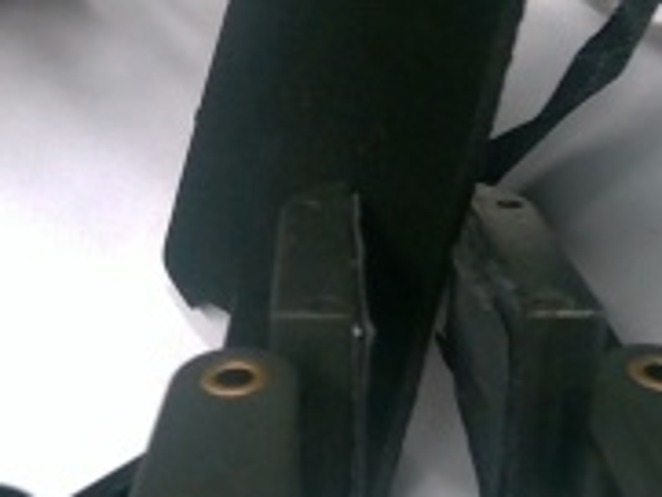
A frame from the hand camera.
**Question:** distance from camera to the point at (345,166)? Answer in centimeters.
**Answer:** It's 9.7 cm away.

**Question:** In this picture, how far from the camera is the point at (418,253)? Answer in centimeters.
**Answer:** It's about 9.0 cm away.

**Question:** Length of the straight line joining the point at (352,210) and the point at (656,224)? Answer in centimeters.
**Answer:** The distance is about 7.9 cm.

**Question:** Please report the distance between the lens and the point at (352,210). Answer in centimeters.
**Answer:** 9.2 cm from the camera.

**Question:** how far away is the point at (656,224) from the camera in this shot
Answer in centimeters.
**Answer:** Roughly 14.7 cm from the viewpoint.

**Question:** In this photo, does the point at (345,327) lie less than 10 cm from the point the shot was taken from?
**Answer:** Yes

